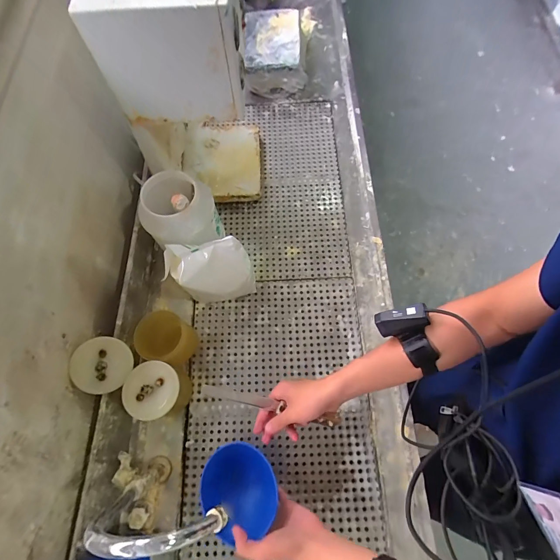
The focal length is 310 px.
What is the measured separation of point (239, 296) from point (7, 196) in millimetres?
459

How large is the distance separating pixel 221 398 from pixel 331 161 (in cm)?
73.4

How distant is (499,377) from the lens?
1.477 ft

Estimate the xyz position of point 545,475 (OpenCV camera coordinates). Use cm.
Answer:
(27.5, 20.2, 32.1)

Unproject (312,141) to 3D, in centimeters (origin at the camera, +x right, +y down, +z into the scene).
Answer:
(10.1, -43.5, 97.6)

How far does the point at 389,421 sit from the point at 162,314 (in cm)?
52.5

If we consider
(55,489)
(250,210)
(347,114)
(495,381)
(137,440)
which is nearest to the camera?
(495,381)

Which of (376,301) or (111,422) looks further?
(376,301)

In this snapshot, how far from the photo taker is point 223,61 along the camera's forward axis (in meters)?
0.497

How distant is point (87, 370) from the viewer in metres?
0.570

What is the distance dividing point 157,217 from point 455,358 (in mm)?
572

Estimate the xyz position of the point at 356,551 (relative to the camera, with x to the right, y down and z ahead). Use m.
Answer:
(0.101, 0.355, 0.405)

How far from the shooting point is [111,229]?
727 mm

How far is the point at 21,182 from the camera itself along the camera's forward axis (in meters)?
0.491

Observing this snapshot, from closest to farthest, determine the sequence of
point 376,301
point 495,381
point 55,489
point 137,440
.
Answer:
point 495,381 → point 55,489 → point 137,440 → point 376,301

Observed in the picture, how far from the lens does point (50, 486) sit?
0.509 meters

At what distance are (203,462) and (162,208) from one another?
52.5 centimetres

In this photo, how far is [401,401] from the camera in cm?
66.4

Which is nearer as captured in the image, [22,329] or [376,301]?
[22,329]

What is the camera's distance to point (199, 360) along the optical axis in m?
0.711

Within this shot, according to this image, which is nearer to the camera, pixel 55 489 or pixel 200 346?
pixel 55 489

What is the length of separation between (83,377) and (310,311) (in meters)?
0.480

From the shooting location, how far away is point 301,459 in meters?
0.636
